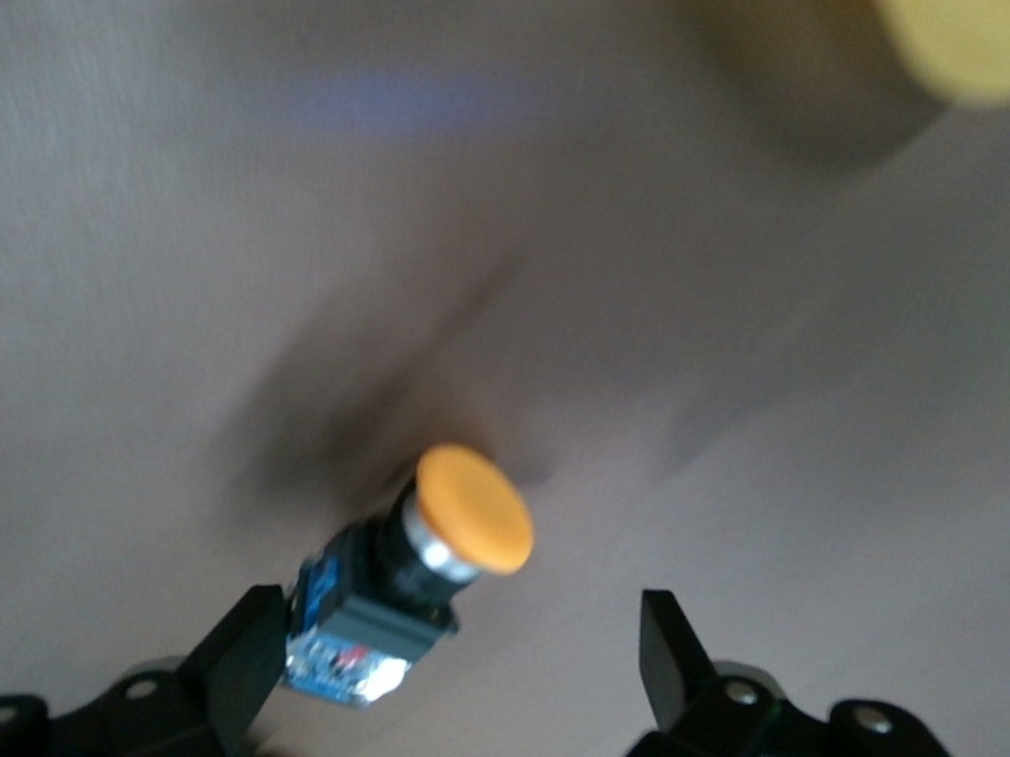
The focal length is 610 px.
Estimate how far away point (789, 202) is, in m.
0.16
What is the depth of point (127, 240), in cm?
13.0
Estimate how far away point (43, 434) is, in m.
0.15
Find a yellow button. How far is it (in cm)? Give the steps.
Location: (471, 505)
Edges: (421, 456), (525, 560)
Span in the image = √((525 − 421)² + (560 − 456)²) = 147 px
Actual span ≈ 3.8 cm
Distance from the camera = focal length × actual span ÷ span in the image = 610 × 3.8 ÷ 147 = 15.8 cm
